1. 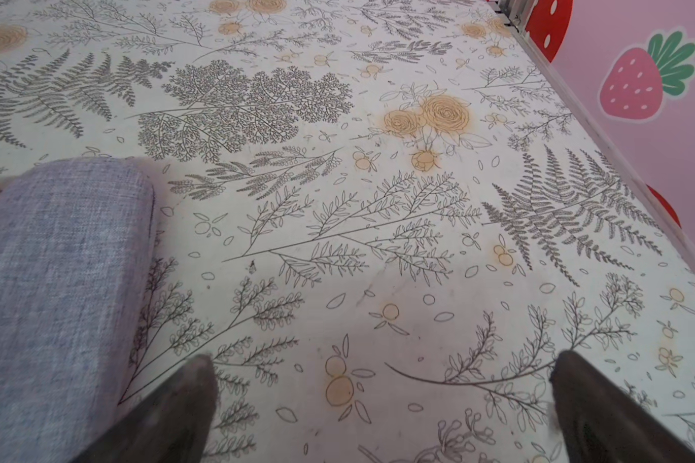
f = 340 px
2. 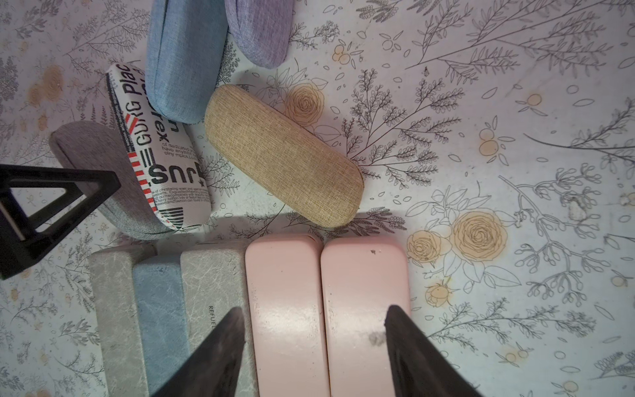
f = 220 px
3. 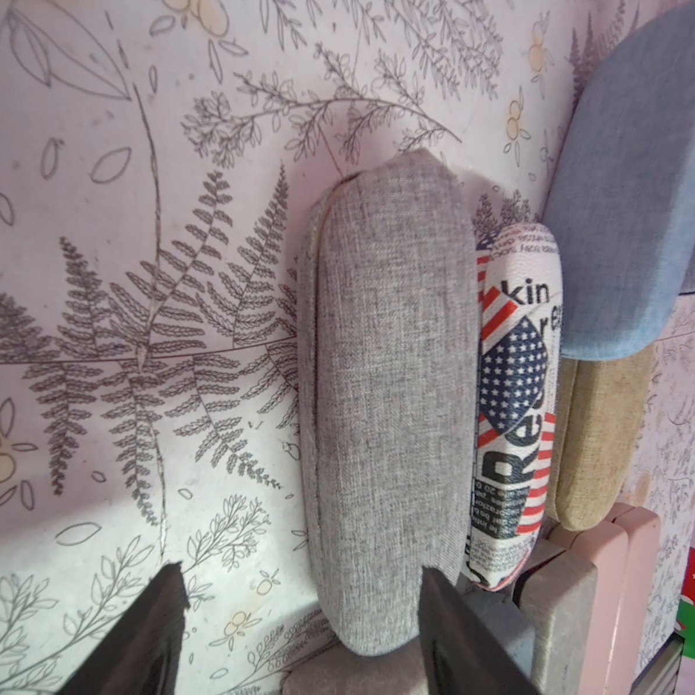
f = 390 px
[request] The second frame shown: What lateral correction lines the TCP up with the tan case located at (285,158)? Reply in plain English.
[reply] My estimate is 25 millimetres to the left.
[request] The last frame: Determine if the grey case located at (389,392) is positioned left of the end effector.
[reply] No.
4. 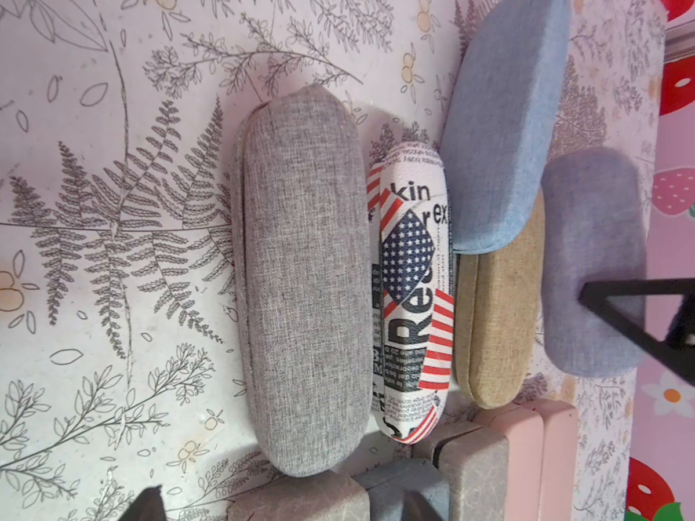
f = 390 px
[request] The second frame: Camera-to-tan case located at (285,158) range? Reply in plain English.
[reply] 185 millimetres from the camera.
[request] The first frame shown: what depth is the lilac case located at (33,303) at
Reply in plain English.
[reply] 150 millimetres.
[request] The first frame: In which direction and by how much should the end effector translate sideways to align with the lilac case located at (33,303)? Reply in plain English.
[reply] About 155 millimetres to the left, I think.
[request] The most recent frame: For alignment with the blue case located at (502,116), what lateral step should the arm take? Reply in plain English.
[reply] It's 121 millimetres to the right.
